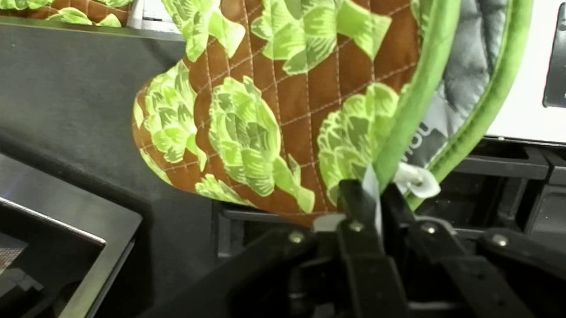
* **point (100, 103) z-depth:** 16in
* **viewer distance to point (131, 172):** 17in
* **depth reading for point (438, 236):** 5in
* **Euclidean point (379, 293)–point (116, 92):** 15in
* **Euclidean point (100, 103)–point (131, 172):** 3in
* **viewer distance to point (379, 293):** 4in
